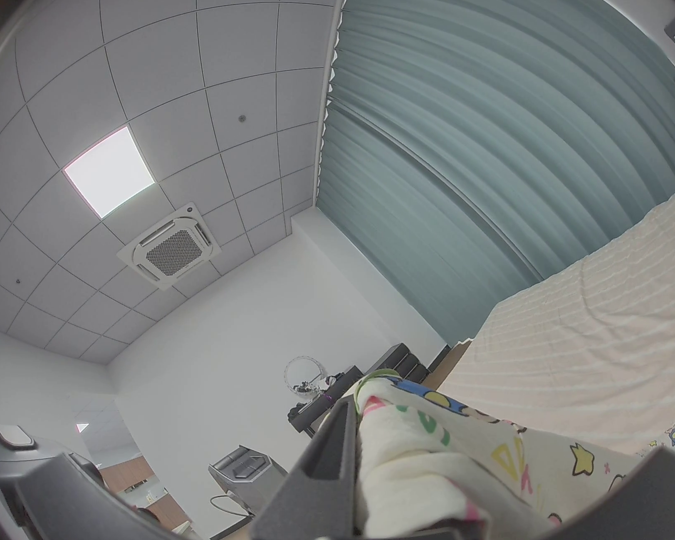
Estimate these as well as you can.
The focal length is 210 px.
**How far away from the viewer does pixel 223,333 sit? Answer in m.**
2.708 m.

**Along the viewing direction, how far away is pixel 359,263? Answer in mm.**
2995 mm.

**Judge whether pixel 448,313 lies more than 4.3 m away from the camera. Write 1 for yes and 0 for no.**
0

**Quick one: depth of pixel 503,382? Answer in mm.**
659 mm.

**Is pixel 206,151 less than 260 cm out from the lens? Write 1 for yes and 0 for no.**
1

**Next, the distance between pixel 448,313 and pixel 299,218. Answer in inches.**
97.5 in.

